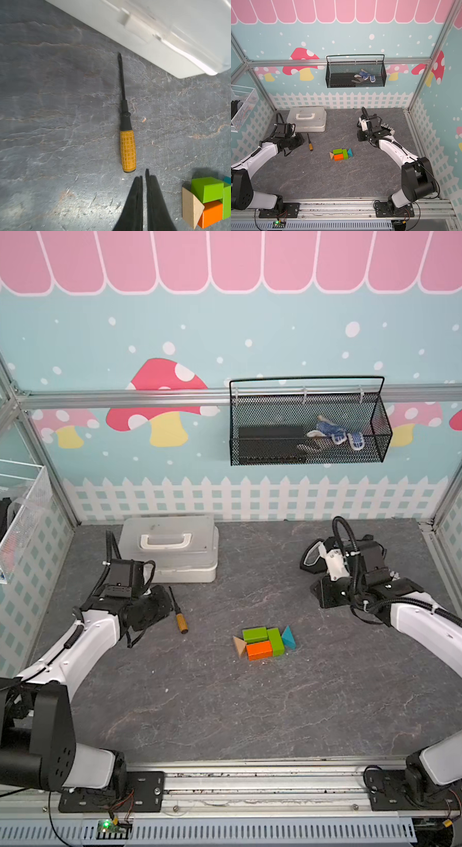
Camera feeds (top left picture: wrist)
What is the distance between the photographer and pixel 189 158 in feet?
0.773

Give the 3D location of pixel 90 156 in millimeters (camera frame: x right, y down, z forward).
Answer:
(-31, 52, 187)

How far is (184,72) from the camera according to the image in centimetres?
19.5

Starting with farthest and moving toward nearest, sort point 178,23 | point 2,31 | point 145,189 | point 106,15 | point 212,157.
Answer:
point 212,157 → point 145,189 → point 2,31 → point 106,15 → point 178,23

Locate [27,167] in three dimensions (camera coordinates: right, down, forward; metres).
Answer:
(-0.095, 0.054, 0.170)

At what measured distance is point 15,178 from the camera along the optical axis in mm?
168

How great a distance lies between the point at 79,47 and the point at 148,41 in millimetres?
90

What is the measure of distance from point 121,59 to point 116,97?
55 mm

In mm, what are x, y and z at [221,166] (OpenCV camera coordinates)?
(251, 114, 264)

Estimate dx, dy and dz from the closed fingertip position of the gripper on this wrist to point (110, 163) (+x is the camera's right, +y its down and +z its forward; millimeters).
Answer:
(-26, 17, 100)

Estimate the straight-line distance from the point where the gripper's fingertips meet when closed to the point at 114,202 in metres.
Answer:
0.126

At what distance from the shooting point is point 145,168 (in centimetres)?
21.0

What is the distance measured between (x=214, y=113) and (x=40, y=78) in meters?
0.326

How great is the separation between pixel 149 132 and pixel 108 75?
0.344 ft

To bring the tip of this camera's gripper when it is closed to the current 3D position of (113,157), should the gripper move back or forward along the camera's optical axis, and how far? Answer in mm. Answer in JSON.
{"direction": "forward", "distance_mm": 101}

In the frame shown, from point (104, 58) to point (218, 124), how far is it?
0.280 meters

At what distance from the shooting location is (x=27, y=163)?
0.170 metres

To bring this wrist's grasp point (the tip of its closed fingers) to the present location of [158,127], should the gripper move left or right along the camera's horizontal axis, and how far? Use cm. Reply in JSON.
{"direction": "right", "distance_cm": 5.5}

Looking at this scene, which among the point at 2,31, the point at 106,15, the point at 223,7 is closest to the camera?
the point at 223,7

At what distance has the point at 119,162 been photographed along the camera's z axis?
0.649ft

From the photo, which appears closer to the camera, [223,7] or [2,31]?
[223,7]

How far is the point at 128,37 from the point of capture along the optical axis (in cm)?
16.4

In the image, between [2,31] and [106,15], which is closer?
[106,15]

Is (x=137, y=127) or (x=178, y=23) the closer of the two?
(x=178, y=23)

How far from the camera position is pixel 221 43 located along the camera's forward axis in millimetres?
116

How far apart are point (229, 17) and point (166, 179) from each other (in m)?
0.228

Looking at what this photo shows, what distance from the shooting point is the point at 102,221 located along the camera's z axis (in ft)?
0.631
